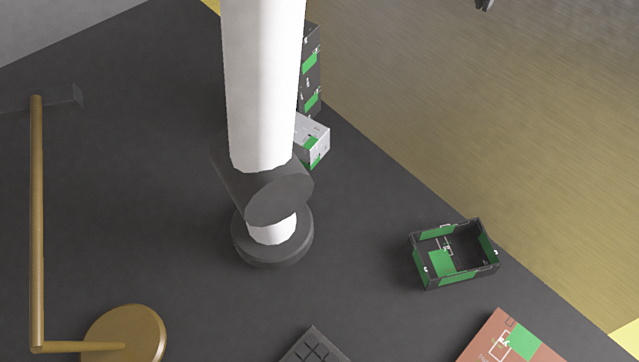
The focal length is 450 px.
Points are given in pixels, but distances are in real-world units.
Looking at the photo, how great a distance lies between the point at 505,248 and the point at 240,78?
1.037 meters

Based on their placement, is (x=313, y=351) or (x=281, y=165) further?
(x=313, y=351)

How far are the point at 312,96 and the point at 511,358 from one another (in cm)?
54.7

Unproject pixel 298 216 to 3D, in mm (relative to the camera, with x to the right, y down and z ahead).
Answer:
(-35, 58, 744)

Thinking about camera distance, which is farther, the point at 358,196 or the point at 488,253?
the point at 358,196

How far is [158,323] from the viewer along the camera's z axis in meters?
0.666

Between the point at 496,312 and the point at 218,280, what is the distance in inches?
16.87

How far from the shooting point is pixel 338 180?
82.4 cm

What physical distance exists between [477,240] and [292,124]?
0.401 metres

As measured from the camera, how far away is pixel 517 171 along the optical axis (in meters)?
1.045

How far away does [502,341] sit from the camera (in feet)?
2.117

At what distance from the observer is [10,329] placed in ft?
2.234

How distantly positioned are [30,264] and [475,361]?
1.862 feet

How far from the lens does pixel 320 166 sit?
843 mm

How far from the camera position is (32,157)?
0.509m

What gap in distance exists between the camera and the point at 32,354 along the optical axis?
0.659 metres

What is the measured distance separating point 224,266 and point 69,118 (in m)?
0.481

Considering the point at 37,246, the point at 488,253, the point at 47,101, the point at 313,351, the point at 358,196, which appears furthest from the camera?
the point at 358,196

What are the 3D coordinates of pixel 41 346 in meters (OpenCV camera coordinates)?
(-0.270, 0.161, 0.438)

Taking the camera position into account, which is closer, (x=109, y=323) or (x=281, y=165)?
(x=281, y=165)

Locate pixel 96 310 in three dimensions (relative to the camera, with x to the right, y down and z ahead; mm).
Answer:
(-344, 200, 695)

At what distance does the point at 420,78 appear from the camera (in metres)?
1.121

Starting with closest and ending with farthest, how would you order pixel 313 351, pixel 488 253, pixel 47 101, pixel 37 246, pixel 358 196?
pixel 37 246 < pixel 47 101 < pixel 313 351 < pixel 488 253 < pixel 358 196
